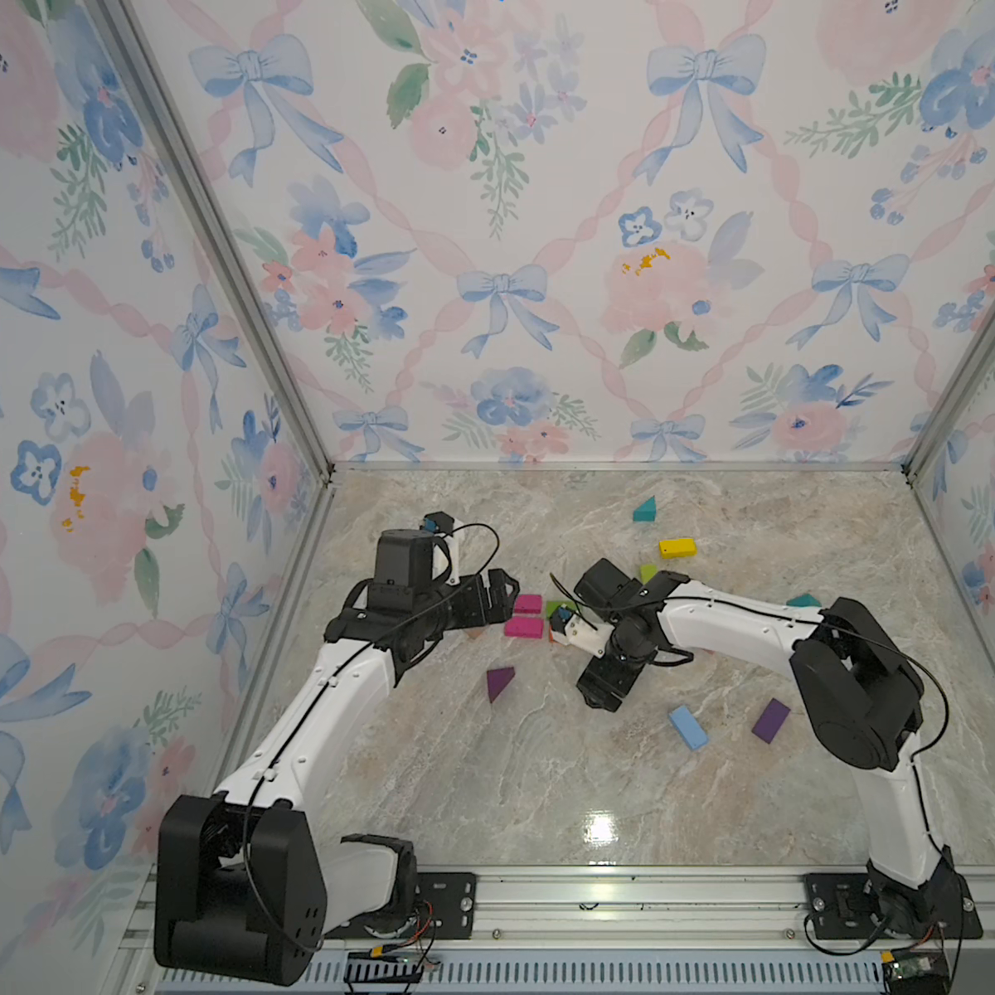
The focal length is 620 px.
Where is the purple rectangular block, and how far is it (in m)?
(769, 723), 0.904 m
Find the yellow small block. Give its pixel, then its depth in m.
(670, 550), 1.098 m
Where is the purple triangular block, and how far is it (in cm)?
(497, 678), 94.2 cm
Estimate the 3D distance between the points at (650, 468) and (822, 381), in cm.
35.7
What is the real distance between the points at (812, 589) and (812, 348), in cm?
41.4
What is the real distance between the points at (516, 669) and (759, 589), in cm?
43.0
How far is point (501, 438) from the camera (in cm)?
121.6
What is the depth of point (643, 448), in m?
1.24
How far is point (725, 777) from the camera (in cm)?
86.1
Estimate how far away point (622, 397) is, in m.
1.15
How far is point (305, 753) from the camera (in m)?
0.47
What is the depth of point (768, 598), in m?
1.05
